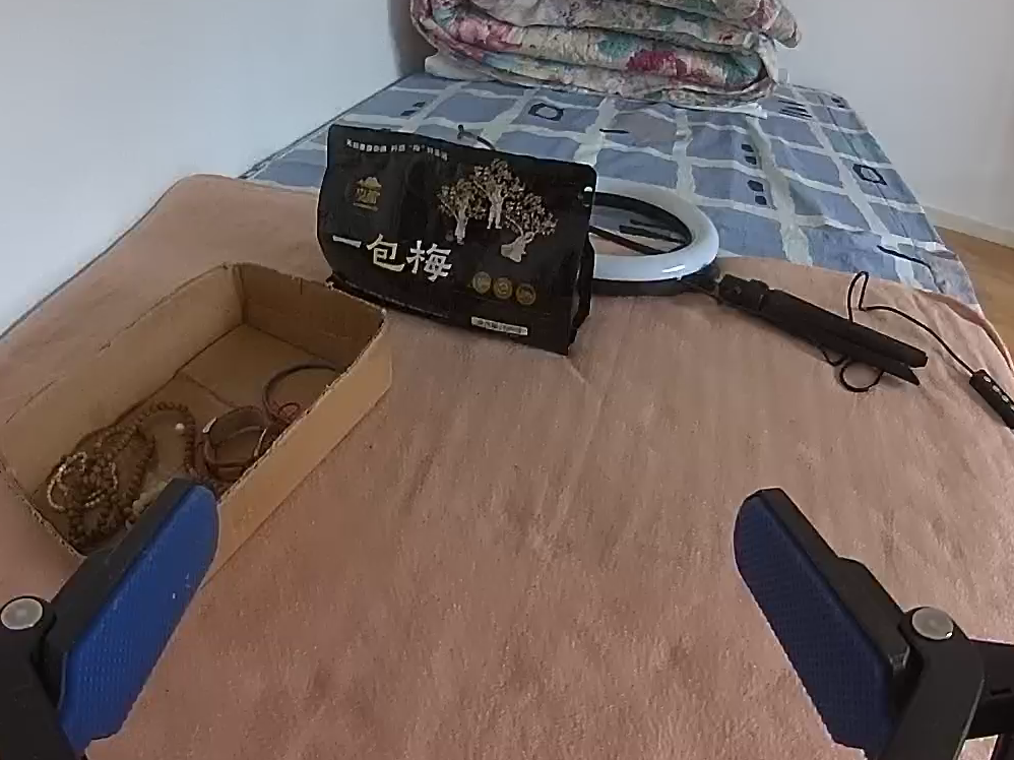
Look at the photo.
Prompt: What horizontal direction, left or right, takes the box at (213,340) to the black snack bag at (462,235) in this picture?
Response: Right.

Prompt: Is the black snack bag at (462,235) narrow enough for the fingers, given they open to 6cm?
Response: Nope.

